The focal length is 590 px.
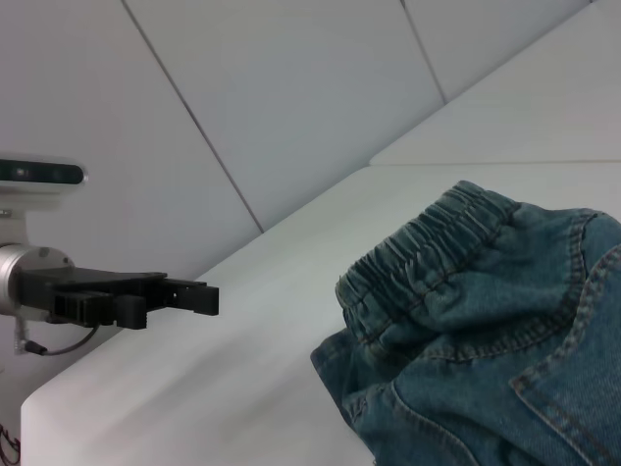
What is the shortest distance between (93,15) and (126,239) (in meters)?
0.293

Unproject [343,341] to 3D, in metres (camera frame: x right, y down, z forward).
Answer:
(0.024, 0.078, 0.423)

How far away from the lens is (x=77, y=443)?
1.901ft

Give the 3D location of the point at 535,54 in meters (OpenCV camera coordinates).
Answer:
(0.382, -0.304, 1.016)

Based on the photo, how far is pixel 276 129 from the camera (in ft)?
2.952

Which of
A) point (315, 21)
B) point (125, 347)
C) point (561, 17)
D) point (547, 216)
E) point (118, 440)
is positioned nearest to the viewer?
point (547, 216)

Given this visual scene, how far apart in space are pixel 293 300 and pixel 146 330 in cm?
25.3

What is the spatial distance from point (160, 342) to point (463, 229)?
1.463 feet

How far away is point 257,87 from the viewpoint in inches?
34.54

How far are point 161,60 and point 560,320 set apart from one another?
2.147ft

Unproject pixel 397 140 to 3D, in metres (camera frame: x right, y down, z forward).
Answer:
(0.142, -0.150, 0.967)

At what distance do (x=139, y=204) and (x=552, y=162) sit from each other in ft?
1.747

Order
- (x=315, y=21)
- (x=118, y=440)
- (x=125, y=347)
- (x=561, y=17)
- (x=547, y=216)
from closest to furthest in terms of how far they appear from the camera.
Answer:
(x=547, y=216) → (x=118, y=440) → (x=125, y=347) → (x=315, y=21) → (x=561, y=17)

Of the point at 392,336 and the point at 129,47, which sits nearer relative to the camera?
the point at 392,336

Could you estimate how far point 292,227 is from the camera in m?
0.847

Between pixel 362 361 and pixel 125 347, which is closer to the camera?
pixel 362 361

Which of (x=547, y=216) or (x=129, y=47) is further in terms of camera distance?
(x=129, y=47)

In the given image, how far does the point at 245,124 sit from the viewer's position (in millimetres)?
877

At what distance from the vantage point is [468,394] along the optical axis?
0.325m

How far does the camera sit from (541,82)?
0.851 m

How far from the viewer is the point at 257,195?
90.3 cm

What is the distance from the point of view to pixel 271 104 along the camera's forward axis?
890mm

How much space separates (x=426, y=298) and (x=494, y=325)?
0.147 ft
